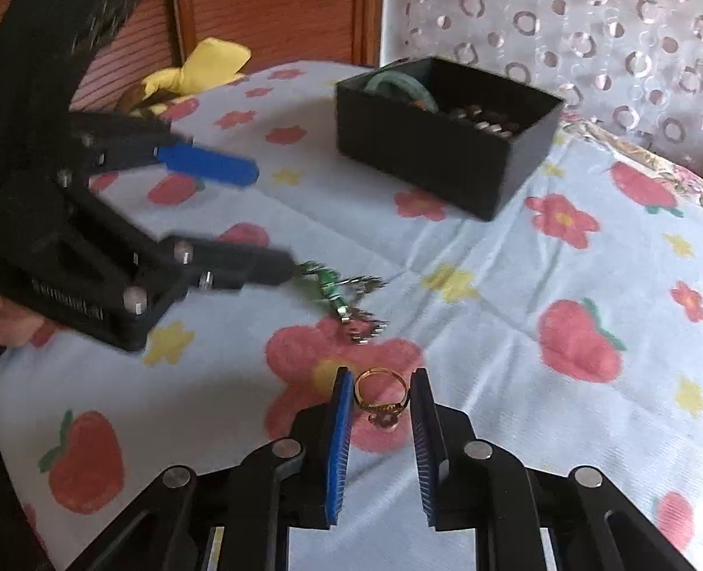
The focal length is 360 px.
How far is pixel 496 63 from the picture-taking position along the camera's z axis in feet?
5.411

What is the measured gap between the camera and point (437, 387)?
137 millimetres

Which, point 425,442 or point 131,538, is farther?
point 425,442

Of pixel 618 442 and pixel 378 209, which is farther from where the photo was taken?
pixel 378 209

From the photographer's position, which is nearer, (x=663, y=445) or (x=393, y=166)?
(x=663, y=445)

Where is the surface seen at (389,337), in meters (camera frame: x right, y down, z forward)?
(0.016, 0.022, 0.153)

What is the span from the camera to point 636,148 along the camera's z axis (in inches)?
35.30

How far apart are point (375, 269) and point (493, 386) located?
0.080 m

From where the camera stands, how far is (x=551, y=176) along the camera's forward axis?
24.2cm

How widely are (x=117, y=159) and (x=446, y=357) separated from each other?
0.179 metres

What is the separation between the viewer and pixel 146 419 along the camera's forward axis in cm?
12.8

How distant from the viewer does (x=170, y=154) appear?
0.167m

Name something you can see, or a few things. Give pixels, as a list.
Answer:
- green bangle (402, 86)
- gold ring (382, 394)

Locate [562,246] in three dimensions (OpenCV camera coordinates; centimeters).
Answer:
(12.6, -2.4, 18.9)

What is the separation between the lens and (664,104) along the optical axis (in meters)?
1.138

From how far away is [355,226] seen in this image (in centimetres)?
20.2

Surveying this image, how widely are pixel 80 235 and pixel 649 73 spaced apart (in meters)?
2.134

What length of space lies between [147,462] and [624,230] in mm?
309
